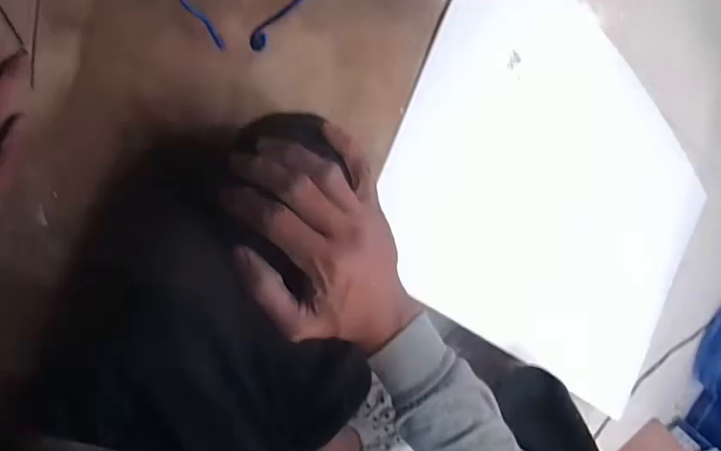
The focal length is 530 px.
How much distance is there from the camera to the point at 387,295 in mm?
379

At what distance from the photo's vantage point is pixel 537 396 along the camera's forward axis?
58.4cm

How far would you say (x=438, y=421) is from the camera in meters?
0.381

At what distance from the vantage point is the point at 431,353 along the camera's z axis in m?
0.395

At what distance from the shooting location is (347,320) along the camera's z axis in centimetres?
35.9

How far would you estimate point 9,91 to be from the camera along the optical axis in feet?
1.226

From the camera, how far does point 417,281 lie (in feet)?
2.103

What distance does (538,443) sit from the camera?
0.514 m

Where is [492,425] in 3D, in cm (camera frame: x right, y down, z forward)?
(11.1, 15.2, 38.4)

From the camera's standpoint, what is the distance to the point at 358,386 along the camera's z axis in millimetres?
536

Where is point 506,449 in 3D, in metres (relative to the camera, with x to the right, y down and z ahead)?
(0.125, 0.172, 0.382)

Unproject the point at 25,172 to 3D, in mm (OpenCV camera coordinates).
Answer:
(-306, -54, 413)
